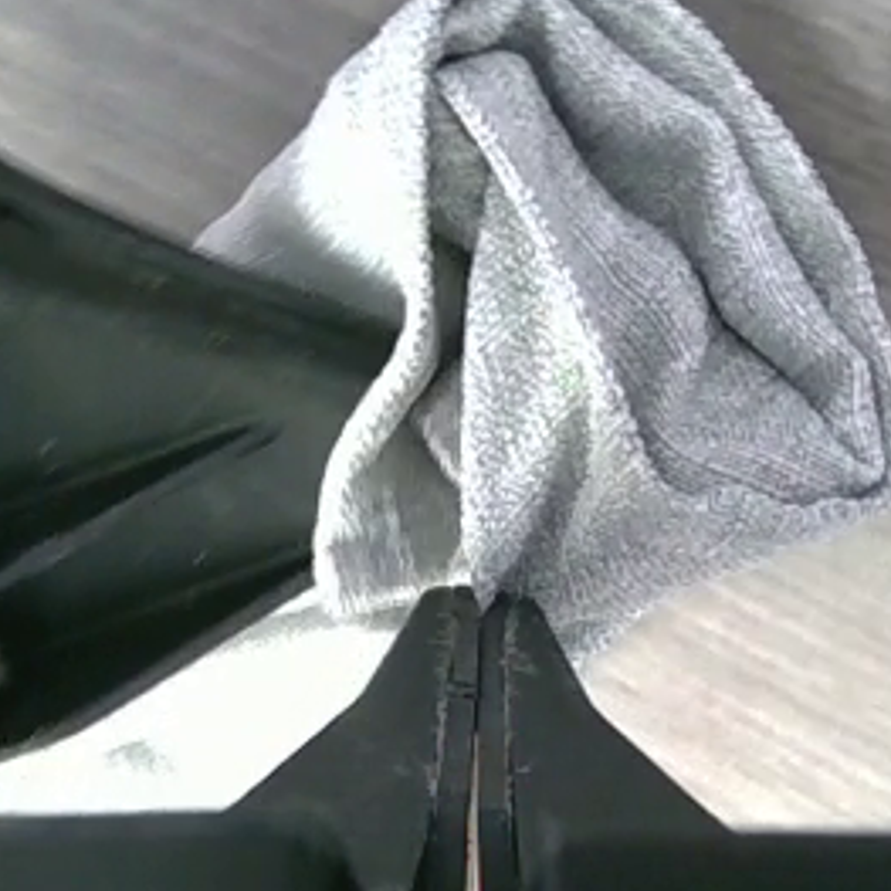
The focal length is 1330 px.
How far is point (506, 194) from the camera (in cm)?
14.2
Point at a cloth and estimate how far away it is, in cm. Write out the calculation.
Pixel: (645, 387)
Edge pixels: (394, 22), (671, 591)
Apparent size = sqrt((671 - 394)**2 + (591 - 22)**2) = 633 px
True size ~ 7.2 cm
Distance from the camera = focal length * true size / apparent size = 1330 * 7.2 / 633 = 15.1 cm
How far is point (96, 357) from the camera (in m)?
0.147
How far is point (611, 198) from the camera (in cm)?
14.8
